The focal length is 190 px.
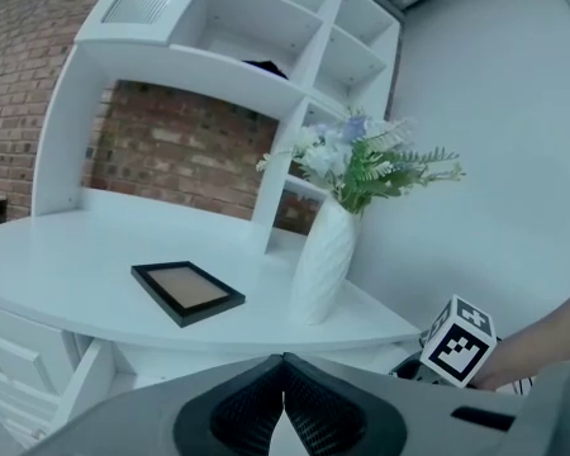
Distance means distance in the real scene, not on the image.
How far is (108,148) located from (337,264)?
35.51 inches

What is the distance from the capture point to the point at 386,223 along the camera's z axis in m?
0.875

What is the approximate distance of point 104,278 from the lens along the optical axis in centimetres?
20.3

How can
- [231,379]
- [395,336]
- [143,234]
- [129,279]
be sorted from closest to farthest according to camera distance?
[231,379]
[129,279]
[395,336]
[143,234]

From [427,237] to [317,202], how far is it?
50.1 cm

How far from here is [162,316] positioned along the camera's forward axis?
18.2cm

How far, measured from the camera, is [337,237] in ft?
0.814

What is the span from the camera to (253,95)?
1.921 ft

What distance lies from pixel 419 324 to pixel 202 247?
80.2 cm

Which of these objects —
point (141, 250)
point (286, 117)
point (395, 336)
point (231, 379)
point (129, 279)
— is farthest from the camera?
point (286, 117)

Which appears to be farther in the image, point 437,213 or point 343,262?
point 437,213

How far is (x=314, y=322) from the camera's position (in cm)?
26.1

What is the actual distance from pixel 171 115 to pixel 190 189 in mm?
305

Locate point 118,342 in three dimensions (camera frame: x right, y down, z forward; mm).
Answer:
(-220, 143, 170)

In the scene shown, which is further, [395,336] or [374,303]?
[374,303]

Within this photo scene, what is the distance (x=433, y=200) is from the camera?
0.685 meters

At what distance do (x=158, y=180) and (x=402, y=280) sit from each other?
106.7 cm

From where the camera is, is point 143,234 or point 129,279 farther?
point 143,234

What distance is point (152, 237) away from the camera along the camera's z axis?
435mm

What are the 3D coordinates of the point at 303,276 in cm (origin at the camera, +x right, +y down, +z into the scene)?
(2.7, 6.9, 26.5)

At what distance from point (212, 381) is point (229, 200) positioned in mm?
769

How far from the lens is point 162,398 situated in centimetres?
4.8

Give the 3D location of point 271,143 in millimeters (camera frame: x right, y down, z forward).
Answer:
(-54, -362, 804)
